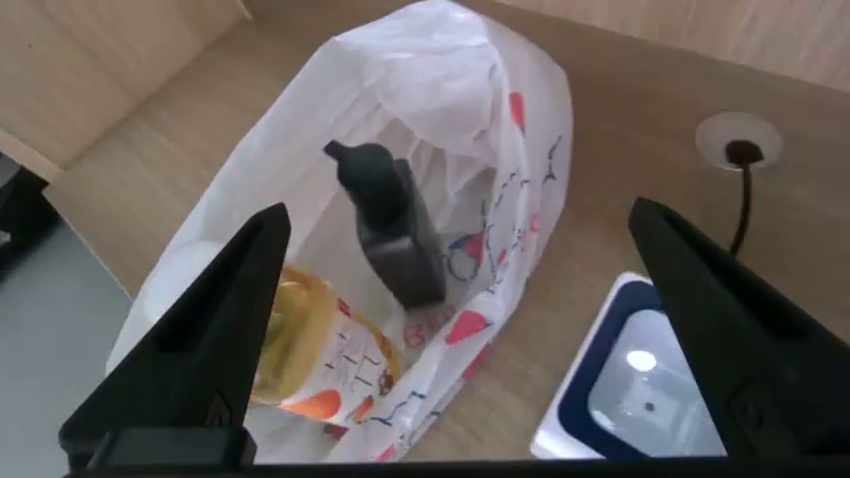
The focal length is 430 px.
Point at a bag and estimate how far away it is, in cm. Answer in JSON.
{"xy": [429, 84], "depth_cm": 32.4}
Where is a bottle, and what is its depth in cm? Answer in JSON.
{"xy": [400, 240], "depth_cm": 24.2}
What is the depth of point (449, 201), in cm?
35.4
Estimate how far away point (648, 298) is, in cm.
21.6
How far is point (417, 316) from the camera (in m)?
0.31
